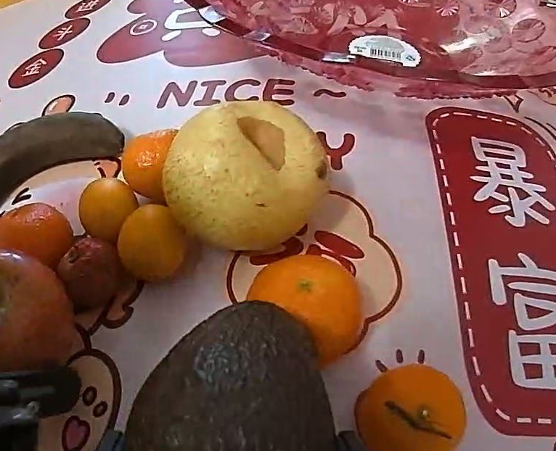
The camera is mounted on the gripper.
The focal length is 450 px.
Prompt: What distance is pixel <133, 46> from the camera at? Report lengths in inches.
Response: It's 13.9 inches away.

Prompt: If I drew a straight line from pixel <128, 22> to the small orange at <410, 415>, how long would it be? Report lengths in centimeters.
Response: My estimate is 41.3 centimeters.

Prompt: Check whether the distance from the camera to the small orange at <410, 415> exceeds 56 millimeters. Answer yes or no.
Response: Yes.

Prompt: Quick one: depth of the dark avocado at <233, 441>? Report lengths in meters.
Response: The camera is 0.087 meters from the dark avocado at <233, 441>.

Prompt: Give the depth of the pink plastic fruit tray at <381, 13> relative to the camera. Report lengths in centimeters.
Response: The depth is 35.8 centimeters.

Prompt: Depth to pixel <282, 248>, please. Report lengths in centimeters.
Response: 21.2 centimeters from the camera.

